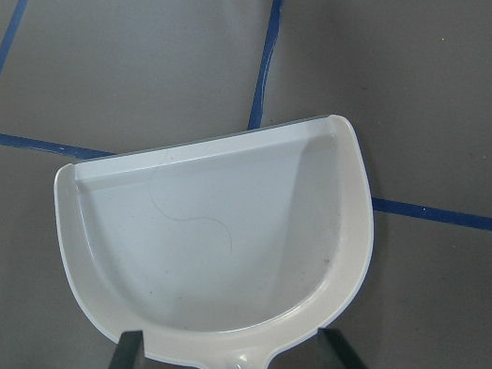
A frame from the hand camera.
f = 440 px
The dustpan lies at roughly 34 cm from the camera.
